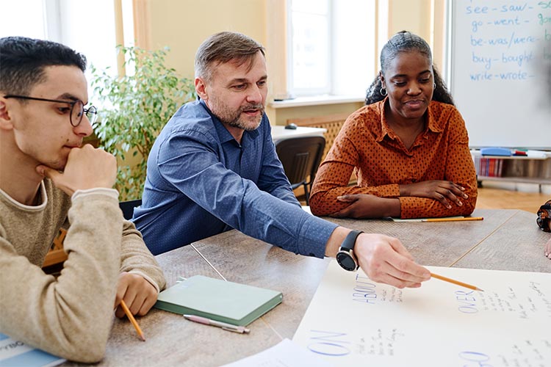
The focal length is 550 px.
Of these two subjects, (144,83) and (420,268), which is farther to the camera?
(144,83)

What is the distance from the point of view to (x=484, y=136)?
376 centimetres

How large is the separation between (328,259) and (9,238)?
2.25 ft

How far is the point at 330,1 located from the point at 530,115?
9.32 ft

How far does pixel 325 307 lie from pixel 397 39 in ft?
4.39

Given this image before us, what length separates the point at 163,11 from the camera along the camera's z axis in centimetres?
367

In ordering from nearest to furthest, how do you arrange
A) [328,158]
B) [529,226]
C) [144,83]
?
[529,226] → [328,158] → [144,83]

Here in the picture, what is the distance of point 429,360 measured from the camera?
0.80 metres

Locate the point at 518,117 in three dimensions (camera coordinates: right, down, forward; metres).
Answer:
(1.61, -0.44, 3.64)

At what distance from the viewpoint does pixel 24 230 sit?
3.39 ft

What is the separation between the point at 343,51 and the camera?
5.84m

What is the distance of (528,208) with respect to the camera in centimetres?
373

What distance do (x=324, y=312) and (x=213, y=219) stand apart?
77 cm

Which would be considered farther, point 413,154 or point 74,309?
point 413,154

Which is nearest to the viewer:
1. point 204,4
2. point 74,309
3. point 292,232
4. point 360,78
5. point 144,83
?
point 74,309

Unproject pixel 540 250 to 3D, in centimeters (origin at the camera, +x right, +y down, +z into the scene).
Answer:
(67, 17, 138)

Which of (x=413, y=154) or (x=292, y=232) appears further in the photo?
(x=413, y=154)

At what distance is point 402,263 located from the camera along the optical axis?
1.03 m

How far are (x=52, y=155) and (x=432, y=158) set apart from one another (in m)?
1.44

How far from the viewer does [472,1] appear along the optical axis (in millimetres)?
3590

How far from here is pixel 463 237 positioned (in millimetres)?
1524

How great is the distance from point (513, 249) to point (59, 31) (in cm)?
318

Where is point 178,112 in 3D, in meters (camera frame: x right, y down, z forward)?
(-0.32, -0.23, 1.80)
